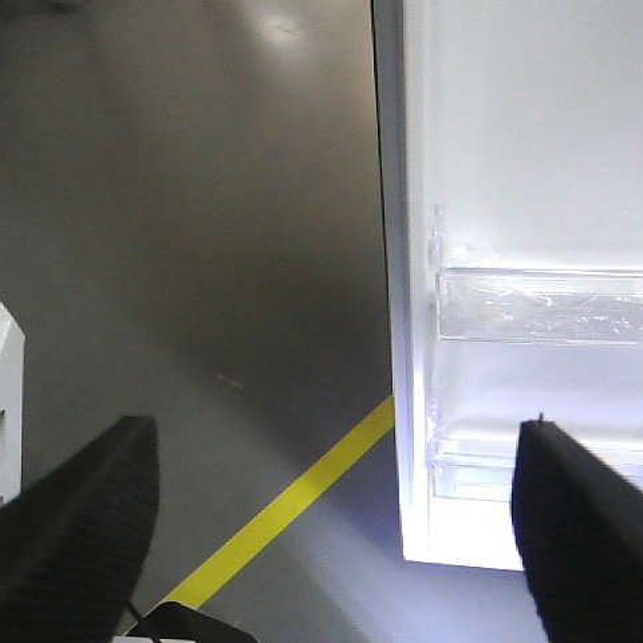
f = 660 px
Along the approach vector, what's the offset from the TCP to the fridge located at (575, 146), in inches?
15.6 in more.
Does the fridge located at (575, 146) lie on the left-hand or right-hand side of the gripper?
Easy: right.
